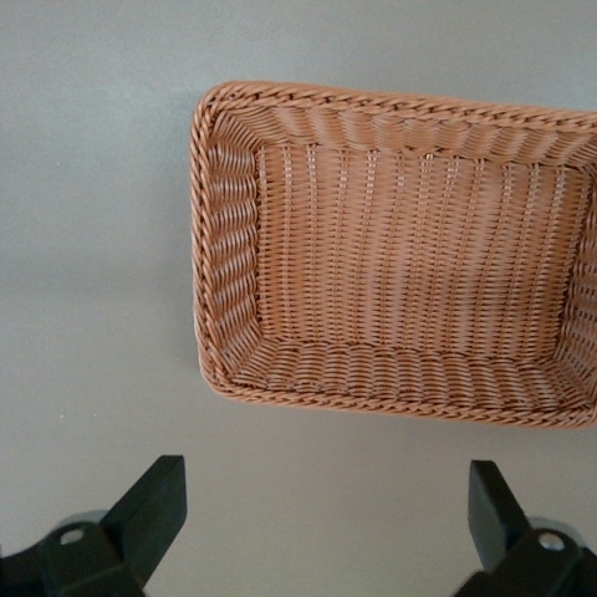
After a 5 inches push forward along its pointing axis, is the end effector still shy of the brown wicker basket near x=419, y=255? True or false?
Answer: True.
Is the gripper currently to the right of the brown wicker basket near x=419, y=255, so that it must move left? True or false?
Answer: False.
